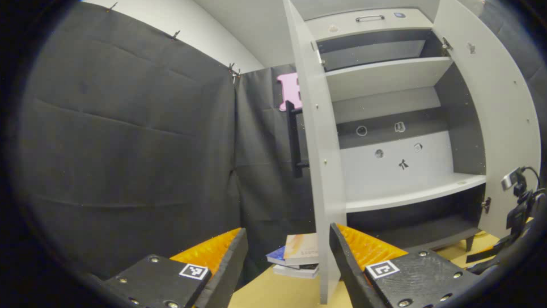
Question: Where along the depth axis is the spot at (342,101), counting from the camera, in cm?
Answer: 77.8 cm

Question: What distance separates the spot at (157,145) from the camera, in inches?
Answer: 31.3 in

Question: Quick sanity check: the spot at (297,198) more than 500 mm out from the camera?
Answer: Yes

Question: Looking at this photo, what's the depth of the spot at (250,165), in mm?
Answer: 1221 mm

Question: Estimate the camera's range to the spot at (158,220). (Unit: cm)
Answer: 71.0 cm

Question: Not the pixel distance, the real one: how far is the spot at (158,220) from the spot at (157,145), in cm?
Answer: 43.2 cm

